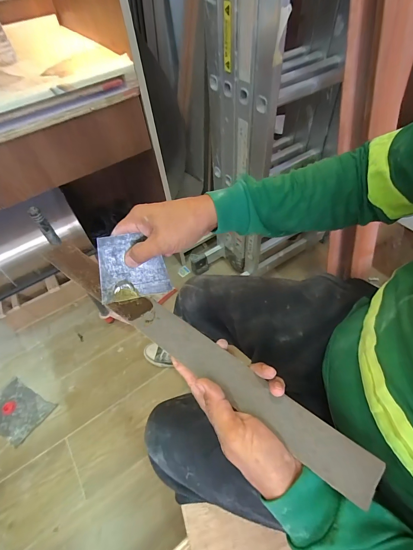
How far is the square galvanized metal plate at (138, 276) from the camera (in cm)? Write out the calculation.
Edges: (99, 273), (164, 261)
Actual size ≈ 9.4 cm
Apparent size = √((164 - 99)² + (273 - 261)²) = 66 px
Focal length ≈ 270 px
Depth = focal length × actual size / apparent size = 270 × 9.4 / 66 = 38.5 cm
